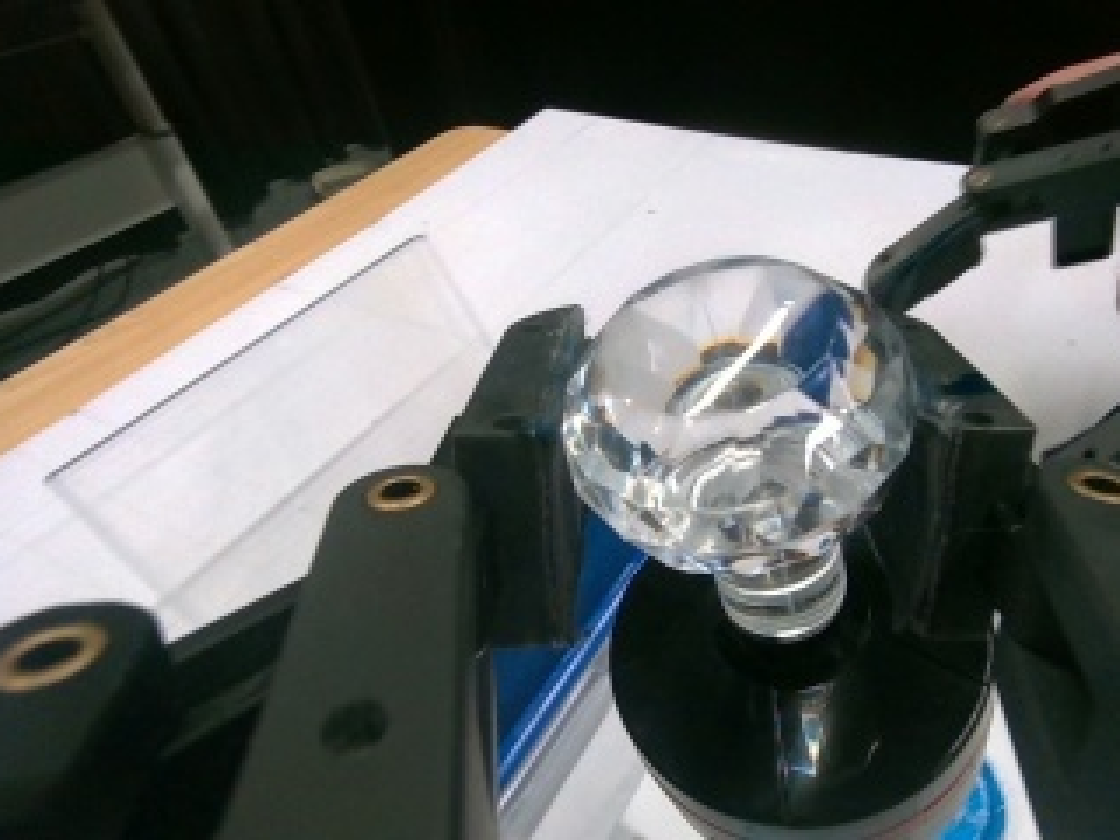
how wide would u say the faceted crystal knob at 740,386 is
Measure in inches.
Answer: 1.4
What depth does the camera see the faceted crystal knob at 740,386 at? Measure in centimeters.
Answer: 8.3
